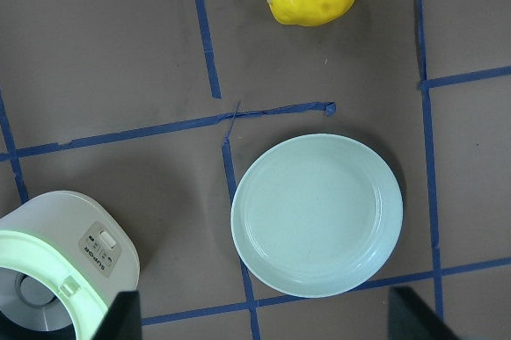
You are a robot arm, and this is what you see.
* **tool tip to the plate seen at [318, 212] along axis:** 31.5 centimetres
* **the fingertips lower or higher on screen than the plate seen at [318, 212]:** lower
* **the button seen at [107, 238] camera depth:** 41.3 centimetres
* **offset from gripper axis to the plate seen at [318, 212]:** right: 8.9 centimetres, down: 4.4 centimetres
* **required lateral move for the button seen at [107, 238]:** left
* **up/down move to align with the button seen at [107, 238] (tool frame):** down: 5.5 centimetres
